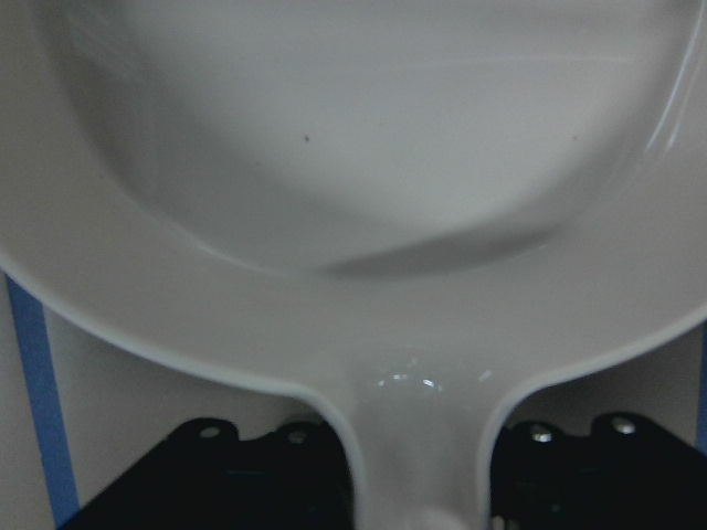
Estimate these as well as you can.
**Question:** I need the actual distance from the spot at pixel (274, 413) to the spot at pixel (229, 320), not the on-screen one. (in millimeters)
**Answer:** 53 mm

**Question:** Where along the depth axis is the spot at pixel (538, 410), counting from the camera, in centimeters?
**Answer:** 18.8 cm

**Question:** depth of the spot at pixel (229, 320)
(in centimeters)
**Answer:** 13.9 cm

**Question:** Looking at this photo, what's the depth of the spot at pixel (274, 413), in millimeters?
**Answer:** 177 mm

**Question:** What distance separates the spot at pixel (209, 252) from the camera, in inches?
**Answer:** 6.5 in

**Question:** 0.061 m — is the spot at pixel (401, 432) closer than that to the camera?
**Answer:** Nope

